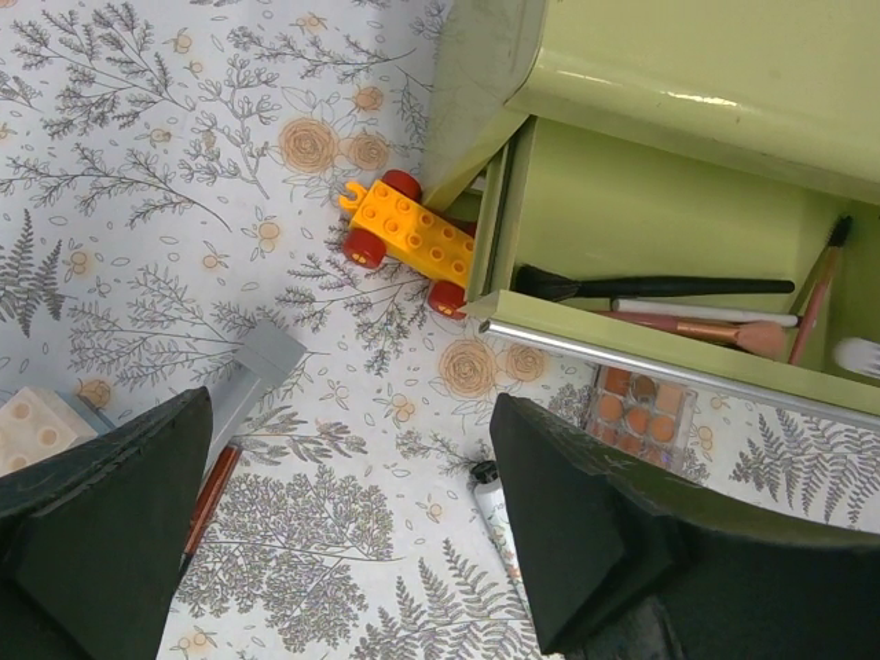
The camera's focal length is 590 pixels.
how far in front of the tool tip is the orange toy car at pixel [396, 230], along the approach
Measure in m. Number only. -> 0.20
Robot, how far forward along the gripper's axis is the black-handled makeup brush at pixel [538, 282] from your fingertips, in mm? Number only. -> 137
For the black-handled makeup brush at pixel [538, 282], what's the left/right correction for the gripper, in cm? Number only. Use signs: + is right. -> 10
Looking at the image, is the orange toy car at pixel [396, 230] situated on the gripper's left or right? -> right
